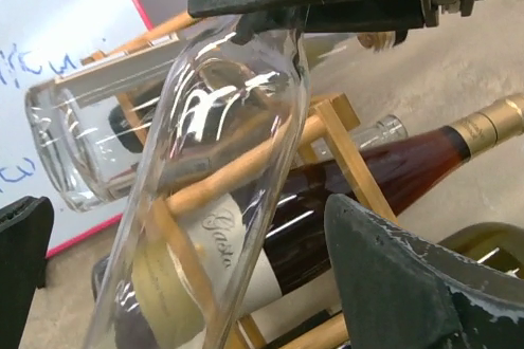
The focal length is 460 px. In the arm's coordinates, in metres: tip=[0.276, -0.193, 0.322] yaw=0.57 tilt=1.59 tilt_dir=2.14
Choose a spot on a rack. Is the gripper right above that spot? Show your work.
Rack: at (332, 118)
Going straight down, the gripper lands at: (212, 245)
Offset right in the image ≈ 0.055 m
Offset up in the image ≈ 0.085 m
Image right, in the arm's axes = (cos(yaw), sin(yaw)) = (cos(0.57), sin(0.57)) = (0.842, 0.540)
Image up, in the arm's axes = (-sin(yaw), cos(yaw)) = (-0.540, 0.842)
Move = offset right · image right + offset up · image up = 0.055 · (0.842, 0.540) + 0.085 · (-0.540, 0.842) = (0.000, 0.101) m
Target = tip + move = (0.276, -0.193) + (0.000, 0.101) = (0.276, -0.092) m
Length of the move = √(0.000² + 0.101²) = 0.101 m
Lined up (within 0.02 m)? 0.101 ≥ 0.02, so no
